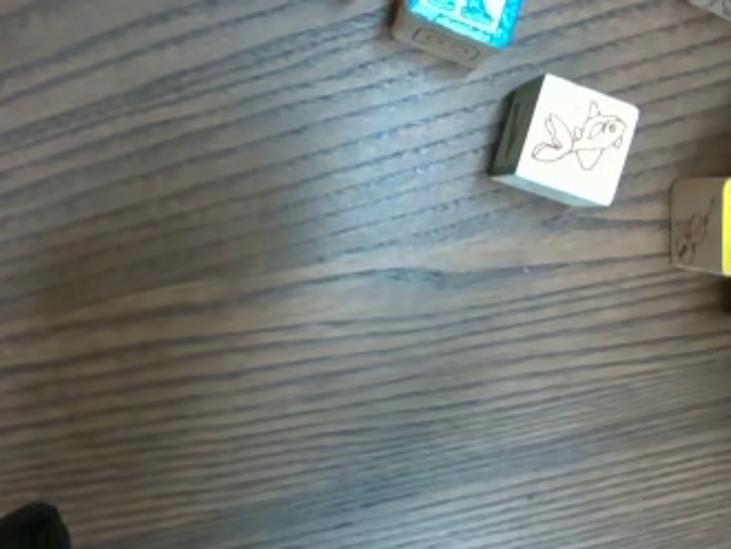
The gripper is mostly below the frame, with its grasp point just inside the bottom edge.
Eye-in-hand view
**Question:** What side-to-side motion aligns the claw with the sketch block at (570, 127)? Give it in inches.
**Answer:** 1.6 in right

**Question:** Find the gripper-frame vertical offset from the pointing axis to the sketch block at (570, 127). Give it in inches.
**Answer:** 1.0 in up

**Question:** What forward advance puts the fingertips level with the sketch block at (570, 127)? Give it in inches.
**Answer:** Roughly 5.2 in

